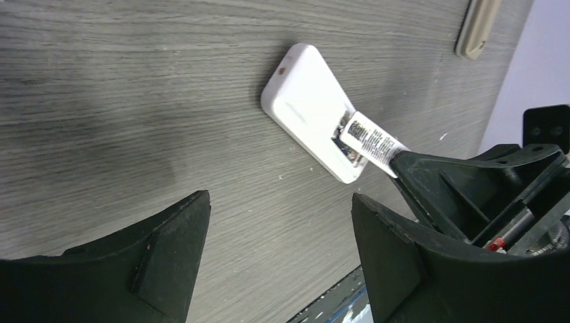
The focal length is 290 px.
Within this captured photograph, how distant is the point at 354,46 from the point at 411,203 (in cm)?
12.9

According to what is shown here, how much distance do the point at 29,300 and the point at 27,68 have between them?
0.091m

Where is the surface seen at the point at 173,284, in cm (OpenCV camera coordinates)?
(-3.9, 4.3, 10.1)

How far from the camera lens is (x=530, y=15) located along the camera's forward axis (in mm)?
563

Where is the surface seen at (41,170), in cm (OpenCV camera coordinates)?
(-9.7, 0.3, 11.4)

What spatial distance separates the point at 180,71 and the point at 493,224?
21.9cm

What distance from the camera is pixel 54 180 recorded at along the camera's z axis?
0.118 meters

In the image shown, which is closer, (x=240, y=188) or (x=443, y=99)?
(x=240, y=188)

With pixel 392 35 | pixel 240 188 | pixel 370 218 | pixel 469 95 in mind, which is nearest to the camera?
pixel 370 218

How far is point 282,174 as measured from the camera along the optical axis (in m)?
0.216

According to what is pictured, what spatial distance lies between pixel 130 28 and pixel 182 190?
8.3 centimetres

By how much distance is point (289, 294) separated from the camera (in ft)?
0.935

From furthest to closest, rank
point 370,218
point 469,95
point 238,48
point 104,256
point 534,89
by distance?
point 534,89
point 469,95
point 238,48
point 370,218
point 104,256

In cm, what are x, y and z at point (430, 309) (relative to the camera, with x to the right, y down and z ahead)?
(3.6, 3.6, 7.1)

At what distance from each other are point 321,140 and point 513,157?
0.485 ft

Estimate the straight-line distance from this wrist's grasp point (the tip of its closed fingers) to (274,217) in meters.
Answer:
0.081

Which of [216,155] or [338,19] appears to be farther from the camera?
[338,19]

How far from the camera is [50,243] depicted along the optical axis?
125mm

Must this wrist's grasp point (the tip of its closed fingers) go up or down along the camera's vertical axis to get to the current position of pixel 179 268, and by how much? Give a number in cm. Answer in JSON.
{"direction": "down", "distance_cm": 2.1}

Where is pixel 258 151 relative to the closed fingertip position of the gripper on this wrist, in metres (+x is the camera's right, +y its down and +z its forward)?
(-0.014, -0.026, 0.042)

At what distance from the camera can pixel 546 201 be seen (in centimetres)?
20.4

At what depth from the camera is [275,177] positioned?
0.211 metres

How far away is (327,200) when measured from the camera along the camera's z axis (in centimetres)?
27.1

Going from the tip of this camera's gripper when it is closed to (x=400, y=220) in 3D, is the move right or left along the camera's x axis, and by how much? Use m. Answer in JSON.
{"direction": "right", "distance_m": 0.044}

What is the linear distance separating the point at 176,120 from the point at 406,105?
0.865 ft

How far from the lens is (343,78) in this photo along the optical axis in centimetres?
22.7

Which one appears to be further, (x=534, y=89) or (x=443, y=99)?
(x=534, y=89)
